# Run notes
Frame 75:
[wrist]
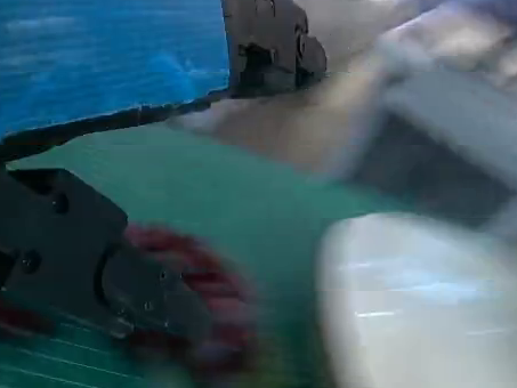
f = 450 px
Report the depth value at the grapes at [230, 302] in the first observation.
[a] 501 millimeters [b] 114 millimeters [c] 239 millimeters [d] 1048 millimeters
c
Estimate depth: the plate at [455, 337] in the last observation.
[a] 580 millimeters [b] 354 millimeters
b
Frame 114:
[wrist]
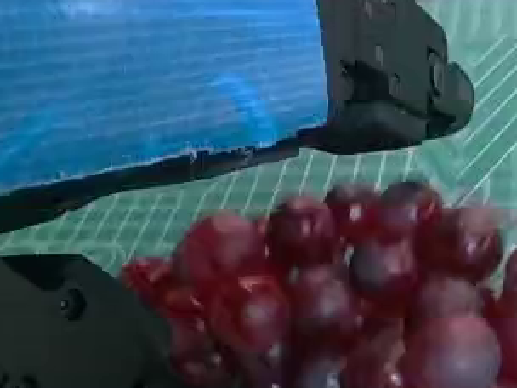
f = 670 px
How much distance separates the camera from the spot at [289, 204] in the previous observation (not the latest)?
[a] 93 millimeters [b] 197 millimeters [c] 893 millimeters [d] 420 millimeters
d
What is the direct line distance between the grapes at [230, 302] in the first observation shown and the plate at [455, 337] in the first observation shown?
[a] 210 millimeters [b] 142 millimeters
a
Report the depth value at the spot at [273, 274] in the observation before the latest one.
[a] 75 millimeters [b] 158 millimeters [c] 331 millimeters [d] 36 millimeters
c
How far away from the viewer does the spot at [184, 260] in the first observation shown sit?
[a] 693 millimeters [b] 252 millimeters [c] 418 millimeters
b
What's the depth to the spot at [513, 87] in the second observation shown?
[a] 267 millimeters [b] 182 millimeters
a
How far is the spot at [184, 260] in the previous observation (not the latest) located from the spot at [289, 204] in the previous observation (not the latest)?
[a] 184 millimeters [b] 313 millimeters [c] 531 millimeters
a
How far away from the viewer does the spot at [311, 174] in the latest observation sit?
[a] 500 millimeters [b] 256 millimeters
b
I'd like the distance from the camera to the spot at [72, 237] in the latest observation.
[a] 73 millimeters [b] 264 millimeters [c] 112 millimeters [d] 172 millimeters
b
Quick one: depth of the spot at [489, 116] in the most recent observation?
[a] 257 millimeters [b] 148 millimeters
a
